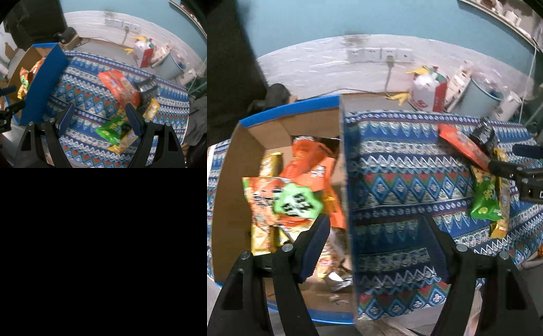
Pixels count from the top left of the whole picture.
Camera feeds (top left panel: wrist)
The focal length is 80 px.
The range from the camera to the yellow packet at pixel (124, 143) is 179 millimetres.
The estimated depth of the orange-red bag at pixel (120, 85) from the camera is 220 millimetres.
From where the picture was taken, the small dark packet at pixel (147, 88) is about 235 millimetres away.
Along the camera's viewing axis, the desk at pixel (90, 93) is 269 millimetres out.
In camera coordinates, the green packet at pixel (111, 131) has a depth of 183 millimetres.
